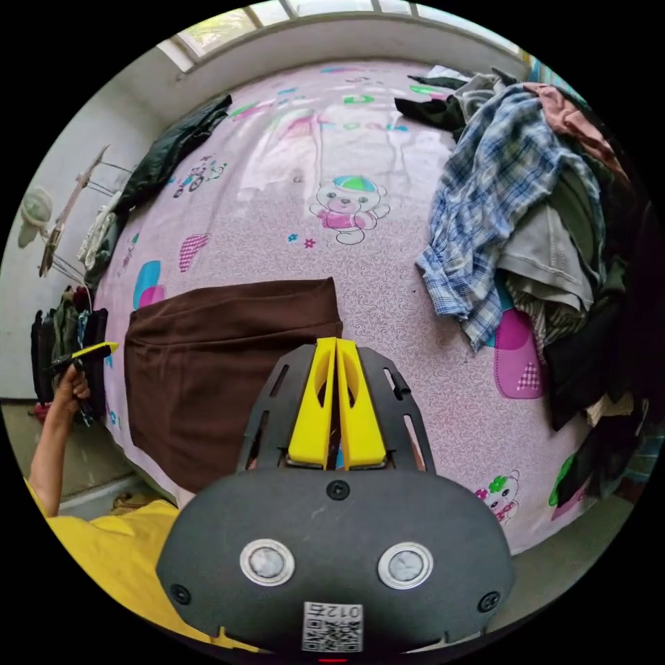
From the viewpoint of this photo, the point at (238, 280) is 11.4 inches away.
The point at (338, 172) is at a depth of 11.1 inches.
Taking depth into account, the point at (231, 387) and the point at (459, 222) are 16.1 inches apart.
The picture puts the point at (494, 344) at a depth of 8.7 inches.
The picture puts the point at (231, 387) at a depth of 10.3 inches.
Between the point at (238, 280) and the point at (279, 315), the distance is 4.3 inches.
